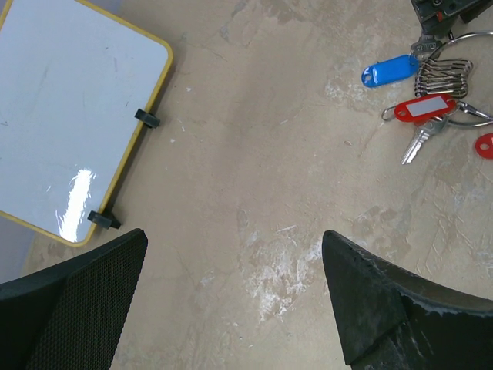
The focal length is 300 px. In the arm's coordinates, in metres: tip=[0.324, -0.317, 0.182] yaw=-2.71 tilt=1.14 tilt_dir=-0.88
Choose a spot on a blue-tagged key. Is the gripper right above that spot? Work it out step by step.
Blue-tagged key: at (399, 68)
Where the gripper would land: (322, 249)
Error right in the image ~ 0.084 m
Error up in the image ~ 0.162 m
Image right, in the arm's axes = (cos(yaw), sin(yaw)) = (cos(-2.71), sin(-2.71)) = (-0.908, -0.418)
Image up, in the arm's axes = (-sin(yaw), cos(yaw)) = (0.418, -0.908)
Move = error right * image right + error up * image up = 0.084 * (-0.908, -0.418) + 0.162 * (0.418, -0.908) = (-0.009, -0.182) m
Target = tip + move = (0.324, -0.317) + (-0.009, -0.182) = (0.315, -0.499) m
Distance to move = sqrt((-0.009)**2 + (-0.182)**2) = 0.182 m
Lined up (within 0.02 m)? 0.182 >= 0.02, so no
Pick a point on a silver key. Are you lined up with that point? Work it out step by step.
Silver key: at (434, 126)
Where the gripper would land: (322, 249)
Error right in the image ~ 0.105 m
Error up in the image ~ 0.103 m
Image right, in the arm's axes = (cos(yaw), sin(yaw)) = (cos(-2.71), sin(-2.71)) = (-0.908, -0.418)
Image up, in the arm's axes = (-sin(yaw), cos(yaw)) = (0.418, -0.908)
Move = error right * image right + error up * image up = 0.105 * (-0.908, -0.418) + 0.103 * (0.418, -0.908) = (-0.052, -0.137) m
Target = tip + move = (0.324, -0.317) + (-0.052, -0.137) = (0.272, -0.454) m
Distance to move = sqrt((-0.052)**2 + (-0.137)**2) = 0.147 m
Lined up (within 0.02 m)? 0.147 >= 0.02, so no
